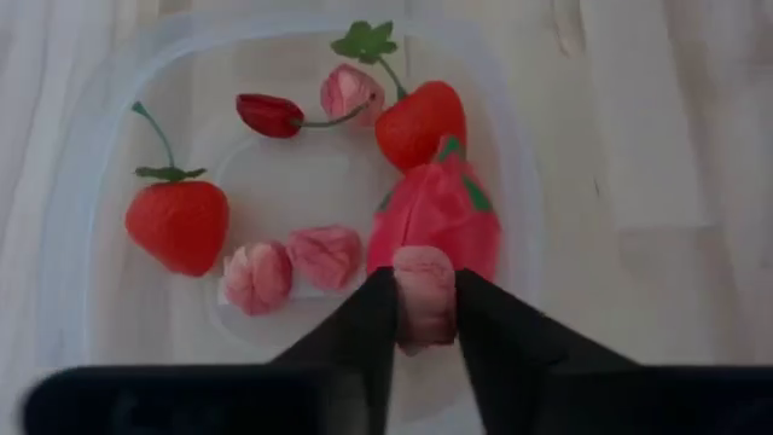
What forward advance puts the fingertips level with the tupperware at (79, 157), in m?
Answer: 0.108 m
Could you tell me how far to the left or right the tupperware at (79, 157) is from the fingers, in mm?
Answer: 176 mm left
